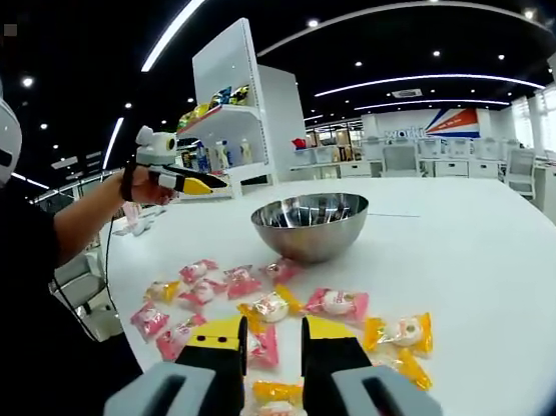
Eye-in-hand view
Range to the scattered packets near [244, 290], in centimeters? 28.7
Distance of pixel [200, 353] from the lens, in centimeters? 6.0
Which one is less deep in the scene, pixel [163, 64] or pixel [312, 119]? pixel [163, 64]
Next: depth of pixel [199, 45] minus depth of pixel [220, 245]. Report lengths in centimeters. 174.2
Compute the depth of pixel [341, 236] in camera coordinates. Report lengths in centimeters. 27.9
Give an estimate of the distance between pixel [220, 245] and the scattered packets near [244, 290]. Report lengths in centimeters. 23.0
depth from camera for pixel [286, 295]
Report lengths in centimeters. 24.7
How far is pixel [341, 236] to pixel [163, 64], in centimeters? 366.6
